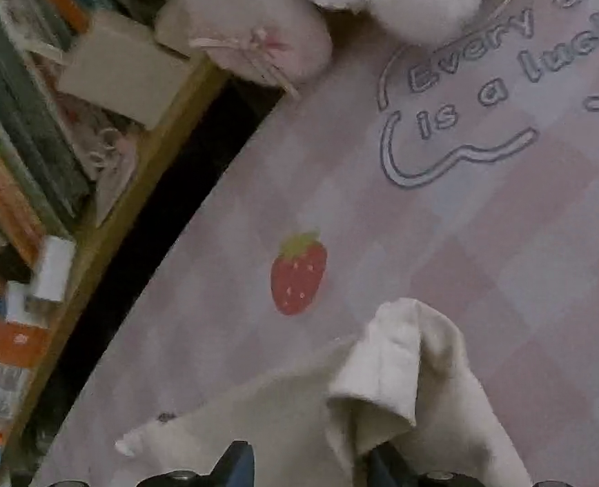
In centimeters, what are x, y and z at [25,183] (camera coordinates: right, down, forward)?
(-21.7, -5.5, 37.1)

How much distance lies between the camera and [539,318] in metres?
0.15

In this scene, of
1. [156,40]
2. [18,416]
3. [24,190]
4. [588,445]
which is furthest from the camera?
[18,416]

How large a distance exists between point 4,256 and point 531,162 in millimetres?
441

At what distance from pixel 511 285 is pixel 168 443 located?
0.611 feet

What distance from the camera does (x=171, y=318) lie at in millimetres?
319

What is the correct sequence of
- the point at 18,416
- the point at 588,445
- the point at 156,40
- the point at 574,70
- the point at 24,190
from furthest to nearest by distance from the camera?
the point at 18,416, the point at 24,190, the point at 156,40, the point at 574,70, the point at 588,445

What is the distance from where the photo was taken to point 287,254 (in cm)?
25.1

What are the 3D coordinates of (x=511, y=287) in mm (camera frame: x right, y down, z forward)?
(70, 13, 160)

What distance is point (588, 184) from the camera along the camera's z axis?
14.9cm

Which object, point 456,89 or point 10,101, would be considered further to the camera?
point 10,101

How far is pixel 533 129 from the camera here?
171 mm

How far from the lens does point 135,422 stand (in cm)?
32.1

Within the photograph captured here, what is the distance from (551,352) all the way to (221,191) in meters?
0.22

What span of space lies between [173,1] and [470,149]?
0.21 m

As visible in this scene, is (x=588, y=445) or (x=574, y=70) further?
(x=574, y=70)

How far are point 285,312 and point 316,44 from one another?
0.13 meters

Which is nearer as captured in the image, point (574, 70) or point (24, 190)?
point (574, 70)

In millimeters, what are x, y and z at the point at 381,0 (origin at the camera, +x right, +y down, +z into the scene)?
(31, -97, 187)

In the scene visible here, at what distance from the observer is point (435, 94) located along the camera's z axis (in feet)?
0.69

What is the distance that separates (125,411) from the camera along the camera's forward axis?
13.24 inches

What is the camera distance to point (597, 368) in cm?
13.0

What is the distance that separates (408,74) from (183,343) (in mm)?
196
